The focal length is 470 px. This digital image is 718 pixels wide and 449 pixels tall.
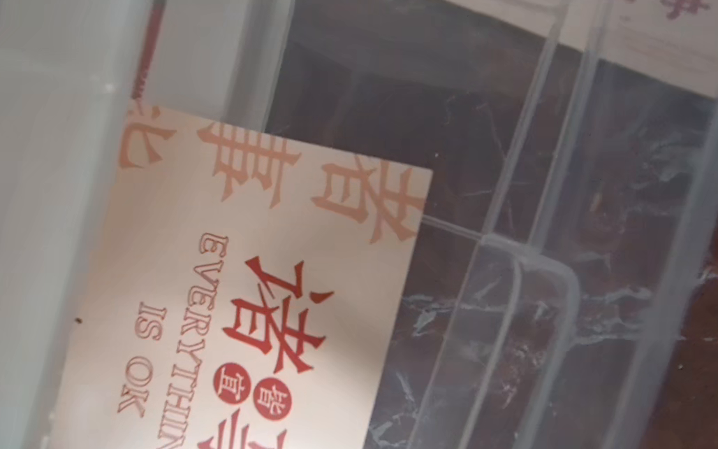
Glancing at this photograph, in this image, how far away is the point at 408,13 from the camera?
21.5 cm

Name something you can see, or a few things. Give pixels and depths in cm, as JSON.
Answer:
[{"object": "drawer", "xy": [650, 252], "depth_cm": 22.2}, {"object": "beige postcard", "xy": [248, 354], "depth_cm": 13.8}]

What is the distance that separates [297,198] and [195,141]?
35 mm

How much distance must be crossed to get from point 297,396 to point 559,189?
0.465ft

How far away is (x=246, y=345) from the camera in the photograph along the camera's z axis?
13.8 cm

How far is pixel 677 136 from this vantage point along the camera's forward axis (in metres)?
0.221

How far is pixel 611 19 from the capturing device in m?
0.218

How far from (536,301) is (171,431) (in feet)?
0.514

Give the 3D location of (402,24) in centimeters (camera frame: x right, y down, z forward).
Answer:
(1.6, -8.1, 21.5)

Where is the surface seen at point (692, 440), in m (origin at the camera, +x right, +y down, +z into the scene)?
(0.129, 0.081, 0.225)

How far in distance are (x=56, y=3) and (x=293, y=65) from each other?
144 mm

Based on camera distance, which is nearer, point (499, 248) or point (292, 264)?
point (292, 264)

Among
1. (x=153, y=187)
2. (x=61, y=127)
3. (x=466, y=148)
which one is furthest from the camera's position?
(x=466, y=148)

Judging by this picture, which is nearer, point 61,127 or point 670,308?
point 61,127

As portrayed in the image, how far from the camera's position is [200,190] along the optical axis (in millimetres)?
135

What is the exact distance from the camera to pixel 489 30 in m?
0.217

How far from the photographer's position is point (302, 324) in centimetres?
13.7

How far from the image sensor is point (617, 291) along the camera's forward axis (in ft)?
0.729
